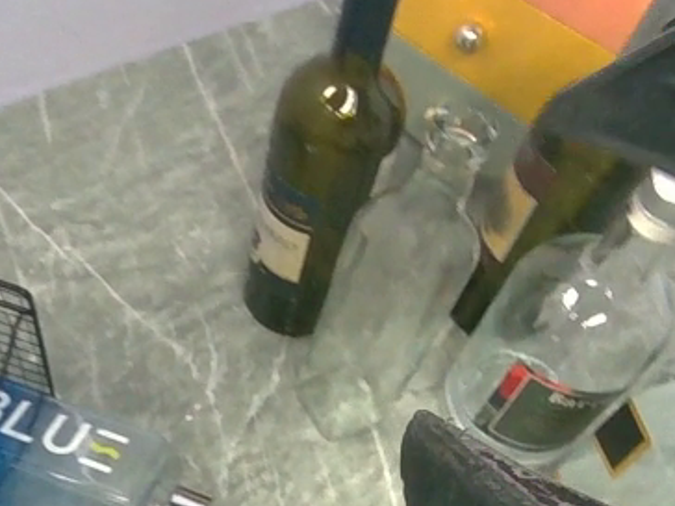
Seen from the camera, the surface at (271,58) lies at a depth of 786 mm.
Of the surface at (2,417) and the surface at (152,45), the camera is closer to the surface at (2,417).
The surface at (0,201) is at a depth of 611 mm.
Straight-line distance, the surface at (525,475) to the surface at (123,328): 484 mm.
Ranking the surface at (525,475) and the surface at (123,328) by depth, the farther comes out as the surface at (123,328).
